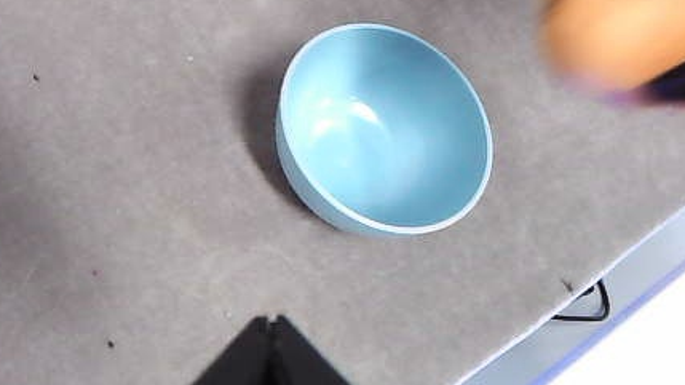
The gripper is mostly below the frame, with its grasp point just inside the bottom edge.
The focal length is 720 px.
Compute the lateral displacement of the bowl at (385, 130) from the center of the fingertips. [m] Answer in JSON. Count right as positive. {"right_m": 0.067}
Sideways and up-down adjustment to point the claw at the potato at (647, 5), in m? Answer in JSON. Use signs: + is right and up. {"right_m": 0.095, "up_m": 0.051}
How far forward must the end effector still travel before its fingertips draw even with the potato at (647, 5), in m? Answer in JSON. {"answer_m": 0.086}
